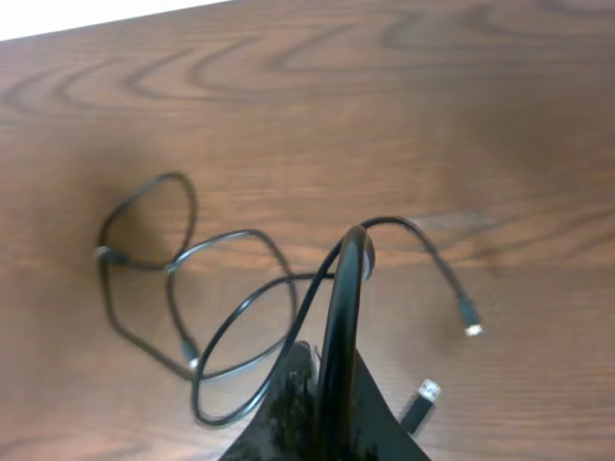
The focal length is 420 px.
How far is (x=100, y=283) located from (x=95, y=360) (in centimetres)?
8.5

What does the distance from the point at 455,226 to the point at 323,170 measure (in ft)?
0.481

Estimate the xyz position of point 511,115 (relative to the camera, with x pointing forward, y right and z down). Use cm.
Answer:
(41.1, 20.5, -11.5)

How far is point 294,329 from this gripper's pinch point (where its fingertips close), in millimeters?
323

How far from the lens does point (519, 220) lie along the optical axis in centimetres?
38.8

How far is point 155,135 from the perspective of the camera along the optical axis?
0.508 meters

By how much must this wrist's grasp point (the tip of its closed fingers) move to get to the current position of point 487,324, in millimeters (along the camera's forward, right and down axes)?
(281, 163, 51)

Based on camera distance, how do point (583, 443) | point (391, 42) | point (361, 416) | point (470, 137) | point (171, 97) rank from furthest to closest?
point (171, 97) > point (391, 42) > point (470, 137) > point (583, 443) > point (361, 416)

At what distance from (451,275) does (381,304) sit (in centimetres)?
7.2

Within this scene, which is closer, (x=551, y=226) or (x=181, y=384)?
(x=551, y=226)

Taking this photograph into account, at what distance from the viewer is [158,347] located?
1.469 feet

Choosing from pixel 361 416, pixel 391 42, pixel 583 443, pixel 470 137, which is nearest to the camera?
pixel 361 416

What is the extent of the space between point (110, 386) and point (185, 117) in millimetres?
317

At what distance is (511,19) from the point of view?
16.99 inches

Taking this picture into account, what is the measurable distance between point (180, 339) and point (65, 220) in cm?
21.8

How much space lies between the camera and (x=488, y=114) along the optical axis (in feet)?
1.366

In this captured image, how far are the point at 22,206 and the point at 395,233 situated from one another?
0.471 meters

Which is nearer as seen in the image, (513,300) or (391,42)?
(513,300)

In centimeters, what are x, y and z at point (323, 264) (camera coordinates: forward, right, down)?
(42.1, 1.6, 3.4)

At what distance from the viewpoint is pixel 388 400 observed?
38.2 cm

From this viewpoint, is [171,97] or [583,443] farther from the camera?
[171,97]

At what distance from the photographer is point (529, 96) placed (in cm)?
41.0

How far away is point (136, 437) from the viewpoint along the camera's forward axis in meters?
0.432

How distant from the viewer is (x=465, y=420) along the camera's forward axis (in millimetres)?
363

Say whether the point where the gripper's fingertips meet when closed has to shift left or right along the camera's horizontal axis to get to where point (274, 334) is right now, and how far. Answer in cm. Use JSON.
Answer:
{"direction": "left", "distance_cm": 3.4}

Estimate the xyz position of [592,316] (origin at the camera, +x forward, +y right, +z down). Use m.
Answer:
(0.356, 0.249, 0.075)

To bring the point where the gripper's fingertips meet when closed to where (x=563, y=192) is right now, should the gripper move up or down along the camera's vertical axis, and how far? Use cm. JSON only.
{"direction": "up", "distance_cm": 7.0}
